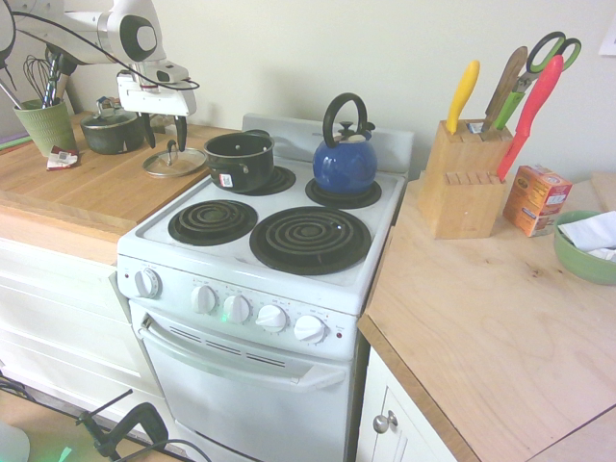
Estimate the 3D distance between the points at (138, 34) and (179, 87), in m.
0.136
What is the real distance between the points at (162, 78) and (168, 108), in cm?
7.3
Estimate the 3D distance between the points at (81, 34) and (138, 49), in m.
0.104
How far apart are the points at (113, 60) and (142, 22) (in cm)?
9.6
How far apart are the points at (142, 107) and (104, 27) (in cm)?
22.2
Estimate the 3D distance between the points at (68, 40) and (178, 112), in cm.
24.3
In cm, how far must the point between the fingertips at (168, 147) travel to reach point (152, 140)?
4.5
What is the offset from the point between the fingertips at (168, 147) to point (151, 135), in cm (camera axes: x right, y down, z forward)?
-4.1, -3.0, -1.2
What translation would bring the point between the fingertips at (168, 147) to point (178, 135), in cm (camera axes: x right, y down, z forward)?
4.1, -2.1, -4.4
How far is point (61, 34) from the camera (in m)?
0.701
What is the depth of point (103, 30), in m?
0.711
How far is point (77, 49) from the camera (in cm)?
73.5
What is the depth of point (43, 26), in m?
0.548
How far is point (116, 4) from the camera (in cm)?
74.0
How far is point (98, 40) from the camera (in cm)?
72.0
